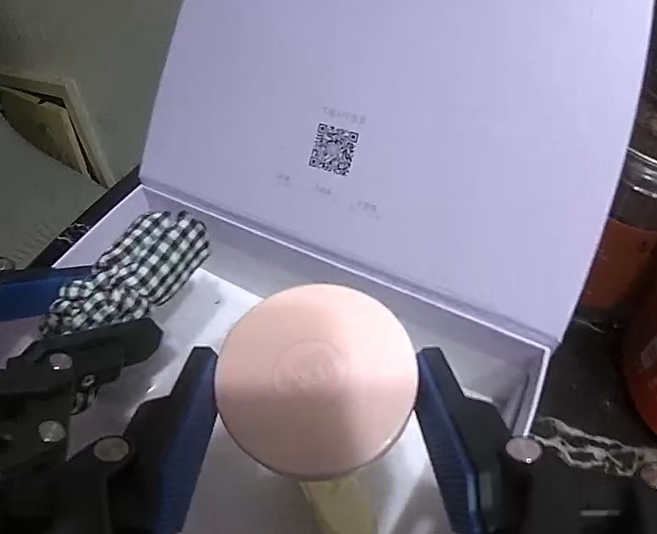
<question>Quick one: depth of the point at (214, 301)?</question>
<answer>The point at (214, 301) sits 10.1 inches from the camera.</answer>
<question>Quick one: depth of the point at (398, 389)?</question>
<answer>The point at (398, 389) sits 4.2 inches from the camera.</answer>
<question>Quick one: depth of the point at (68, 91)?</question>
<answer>The point at (68, 91) sits 27.2 inches from the camera.</answer>
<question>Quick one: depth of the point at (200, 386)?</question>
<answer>The point at (200, 386) sits 4.1 inches from the camera.</answer>
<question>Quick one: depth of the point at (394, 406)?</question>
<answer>The point at (394, 406) sits 4.1 inches from the camera.</answer>
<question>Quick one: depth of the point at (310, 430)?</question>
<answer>The point at (310, 430) sits 4.1 inches from the camera.</answer>
